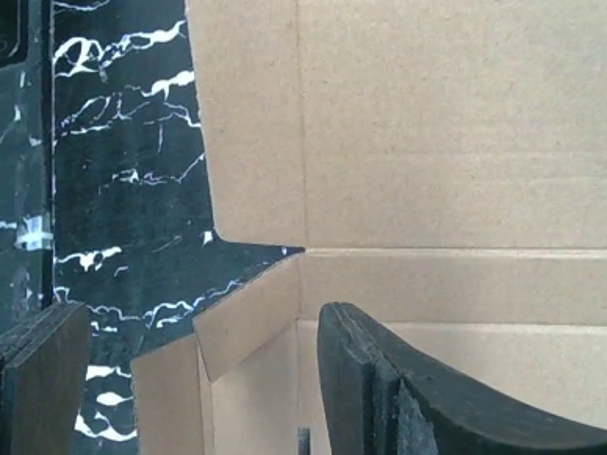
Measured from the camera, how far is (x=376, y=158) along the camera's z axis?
16.6 centimetres

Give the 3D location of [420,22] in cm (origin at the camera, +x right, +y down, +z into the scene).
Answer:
(2.7, -4.8, 14.9)

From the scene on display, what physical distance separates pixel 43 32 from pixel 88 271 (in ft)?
0.557

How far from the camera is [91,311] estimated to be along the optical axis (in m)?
0.328

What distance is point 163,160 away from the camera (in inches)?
13.43

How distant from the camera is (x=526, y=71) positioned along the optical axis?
154mm

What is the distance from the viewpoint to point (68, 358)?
0.129 m

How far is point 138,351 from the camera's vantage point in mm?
316

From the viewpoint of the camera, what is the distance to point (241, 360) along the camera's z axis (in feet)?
0.606

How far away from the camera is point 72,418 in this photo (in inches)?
5.24

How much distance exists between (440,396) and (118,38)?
34.3cm

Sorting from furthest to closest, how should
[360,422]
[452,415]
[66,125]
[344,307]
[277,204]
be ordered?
[66,125] → [277,204] → [344,307] → [360,422] → [452,415]

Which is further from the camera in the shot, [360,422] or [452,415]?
[360,422]

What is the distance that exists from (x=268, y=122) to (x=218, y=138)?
0.54 inches

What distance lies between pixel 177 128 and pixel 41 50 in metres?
0.124

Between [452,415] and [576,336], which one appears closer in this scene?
[452,415]

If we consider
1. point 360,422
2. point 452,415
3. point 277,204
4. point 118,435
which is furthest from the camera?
point 118,435

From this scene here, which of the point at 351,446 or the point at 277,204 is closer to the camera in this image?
the point at 351,446

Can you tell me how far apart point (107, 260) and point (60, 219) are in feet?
0.139

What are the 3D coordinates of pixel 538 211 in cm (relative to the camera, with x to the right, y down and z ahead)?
(6.2, -0.4, 17.2)

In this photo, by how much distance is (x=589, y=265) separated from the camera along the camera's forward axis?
0.179 metres

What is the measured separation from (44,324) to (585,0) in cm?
13.8

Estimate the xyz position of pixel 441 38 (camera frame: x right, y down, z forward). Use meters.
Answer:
(0.032, -0.045, 0.151)
